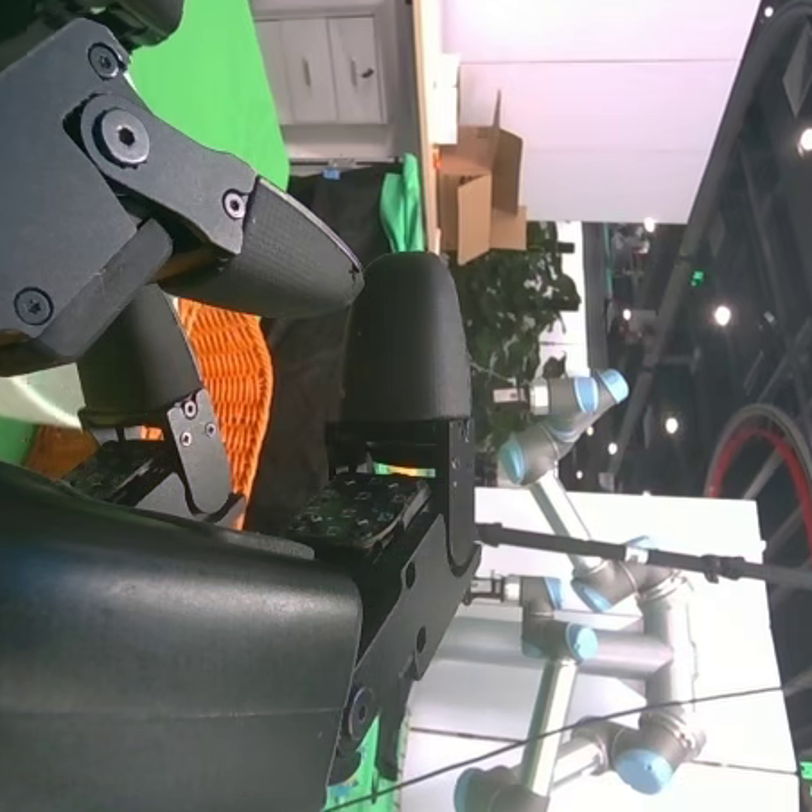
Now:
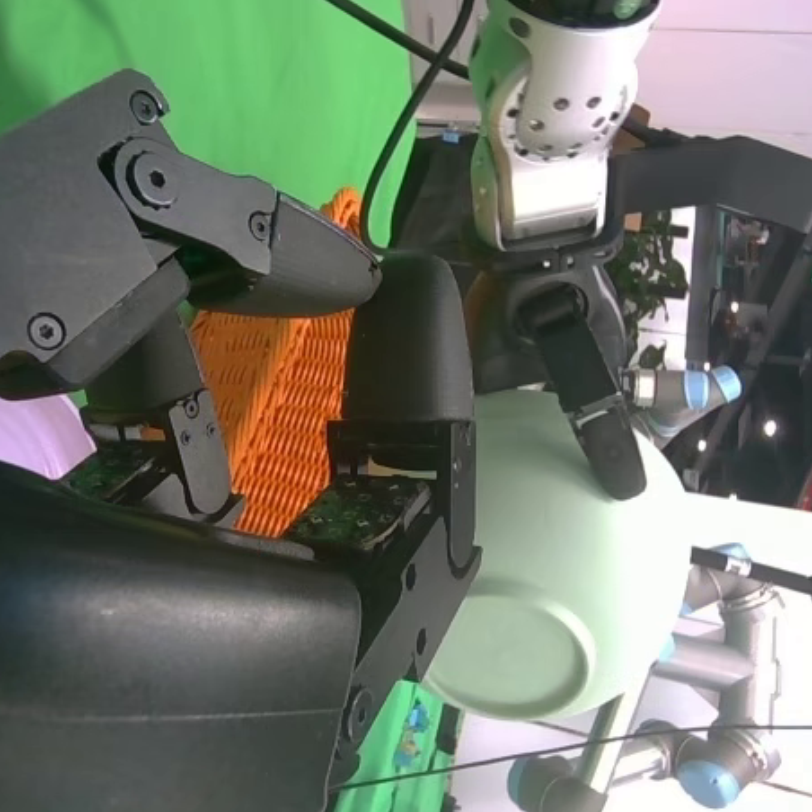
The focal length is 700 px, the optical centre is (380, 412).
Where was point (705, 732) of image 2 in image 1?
[634, 718]
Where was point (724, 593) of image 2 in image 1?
[639, 585]
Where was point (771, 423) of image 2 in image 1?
[672, 420]
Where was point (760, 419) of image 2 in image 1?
[662, 417]
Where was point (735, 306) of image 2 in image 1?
[627, 313]
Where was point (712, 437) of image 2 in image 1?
[621, 439]
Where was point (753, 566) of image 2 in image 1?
[651, 553]
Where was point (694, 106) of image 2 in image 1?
[564, 134]
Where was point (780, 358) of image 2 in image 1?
[672, 358]
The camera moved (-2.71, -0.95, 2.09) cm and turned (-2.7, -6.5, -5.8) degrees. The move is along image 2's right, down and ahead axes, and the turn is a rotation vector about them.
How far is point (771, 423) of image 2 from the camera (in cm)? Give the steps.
In image 1: (672, 420)
Lens distortion: small
Without the rotation = (672, 420) rotated by (2.7, 6.5, 5.8) degrees = (769, 422)
Shift in x = 769 - 771 = -2 px, too small to triangulate
Depth ~ 528.7 cm
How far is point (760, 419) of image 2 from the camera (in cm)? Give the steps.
In image 1: (662, 417)
Lens distortion: small
Without the rotation = (662, 417) rotated by (2.7, 6.5, 5.8) degrees = (759, 418)
Shift in x = 759 - 760 = -1 px, too small to triangulate
Depth ~ 532.9 cm
